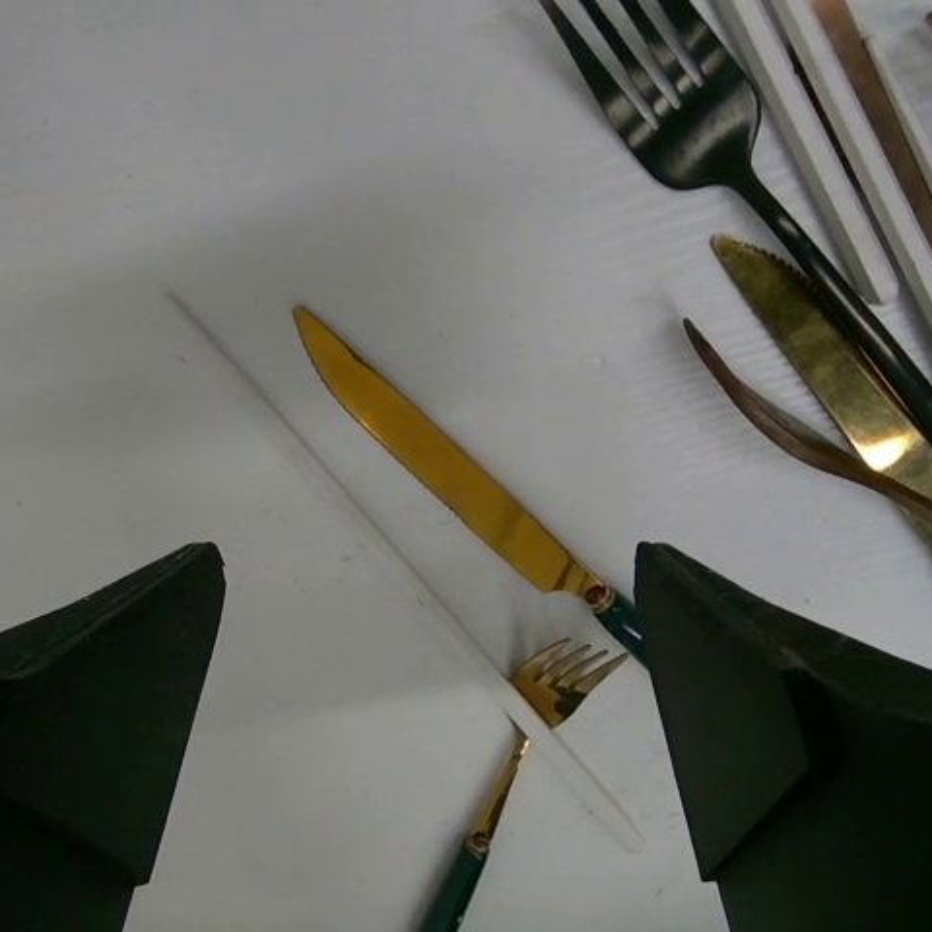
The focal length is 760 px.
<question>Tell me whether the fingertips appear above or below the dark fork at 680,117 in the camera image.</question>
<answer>below</answer>
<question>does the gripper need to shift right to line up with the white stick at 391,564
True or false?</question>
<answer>false</answer>
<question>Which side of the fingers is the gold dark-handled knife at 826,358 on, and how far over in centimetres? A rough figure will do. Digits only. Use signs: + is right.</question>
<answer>10</answer>
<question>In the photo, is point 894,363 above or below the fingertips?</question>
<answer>above</answer>
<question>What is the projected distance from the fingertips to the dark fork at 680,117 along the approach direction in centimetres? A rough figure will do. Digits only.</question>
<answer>8</answer>
